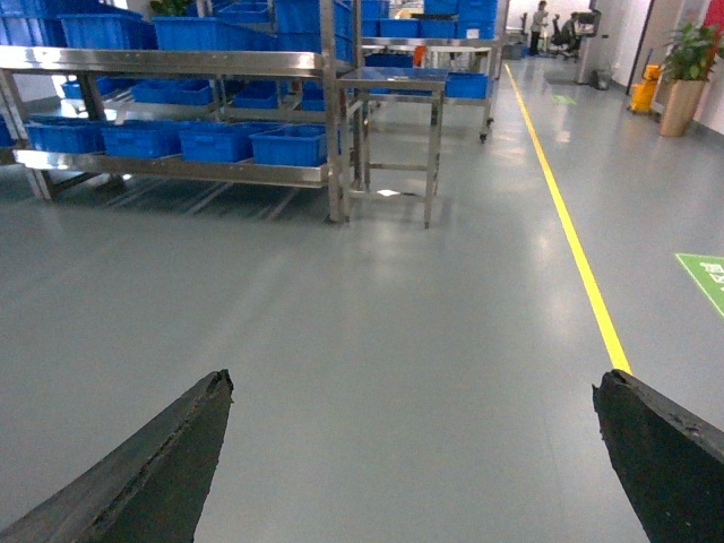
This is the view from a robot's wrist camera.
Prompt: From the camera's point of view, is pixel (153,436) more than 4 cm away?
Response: Yes

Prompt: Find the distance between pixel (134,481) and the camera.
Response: The depth is 2.6 in.

